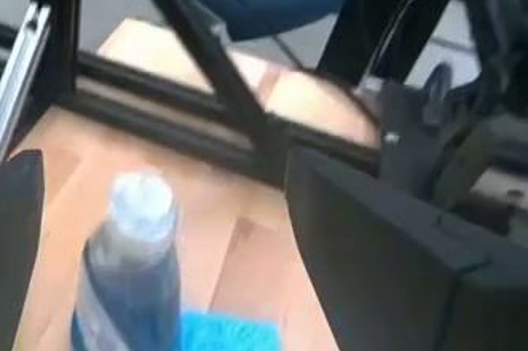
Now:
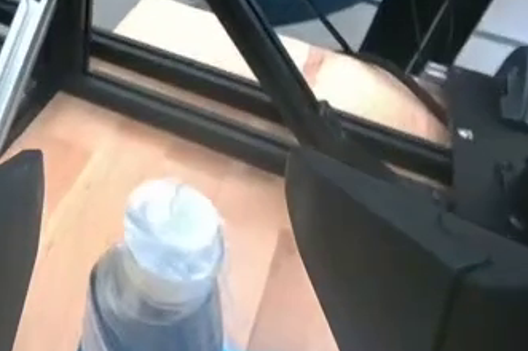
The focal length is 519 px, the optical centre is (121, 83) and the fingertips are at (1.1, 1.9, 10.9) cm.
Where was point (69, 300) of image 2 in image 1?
[65, 275]
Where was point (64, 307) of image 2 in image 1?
[60, 281]
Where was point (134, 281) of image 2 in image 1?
[116, 242]
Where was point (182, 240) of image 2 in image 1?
[150, 212]
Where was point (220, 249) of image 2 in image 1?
[175, 216]
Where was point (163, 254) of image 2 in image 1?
[136, 222]
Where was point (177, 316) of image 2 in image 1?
[146, 266]
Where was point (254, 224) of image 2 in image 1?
[218, 214]
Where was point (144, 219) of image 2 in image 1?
[122, 199]
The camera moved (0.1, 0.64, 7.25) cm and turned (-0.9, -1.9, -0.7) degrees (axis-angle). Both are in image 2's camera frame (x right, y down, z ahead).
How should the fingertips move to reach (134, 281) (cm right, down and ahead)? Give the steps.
Match in image 1: (116, 242)
Lens distortion: small
Without the rotation = (116, 242) rotated by (0.9, 1.9, 0.7) degrees = (131, 233)
Disparity in y = 233 - 281 = -48 px
Pixels from centre = 233 - 83 = 150 px
Depth = (focal length * move down - pixels from centre * move ahead) / disparity = (519 * 0.64 - 150 * 7.25) / (-48) = (332.16 - 1087.5) / (-48) = -755.34 / (-48) = 15.7 cm
Right of the camera = (x - centre x) * depth / focal length = (134 - 121) * 15.7 / 519 = 0.4 cm
Down from the camera = (y - centre y) * depth / focal length = (281 - 83) * 15.7 / 519 = 6.0 cm
From the fingertips = (right, down, depth) - fingertips = (0.4, 6.0, 15.7) - (1.1, 1.9, 10.9) = (-0.7, 4.1, 4.8) cm
Would the fingertips close on that exact spot? no
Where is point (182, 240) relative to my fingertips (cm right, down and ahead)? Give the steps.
Match in image 1: (150, 212)
Lens distortion: small
Without the rotation = (150, 212) rotated by (0.9, 1.9, 0.7) degrees = (166, 204)
Disparity in y = 204 - 240 = -36 px
Pixels from centre = 204 - 83 = 121 px
Depth = (focal length * move down - pixels from centre * move ahead) / disparity = (519 * 0.64 - 121 * 7.25) / (-36) = (332.16 - 877.25) / (-36) = -545.09 / (-36) = 15.1 cm
Right of the camera = (x - centre x) * depth / focal length = (182 - 121) * 15.1 / 519 = 1.8 cm
Down from the camera = (y - centre y) * depth / focal length = (240 - 83) * 15.1 / 519 = 4.6 cm
From the fingertips = (right, down, depth) - fingertips = (1.8, 4.6, 15.1) - (1.1, 1.9, 10.9) = (0.7, 2.7, 4.2) cm
Would the fingertips close on that exact spot? no
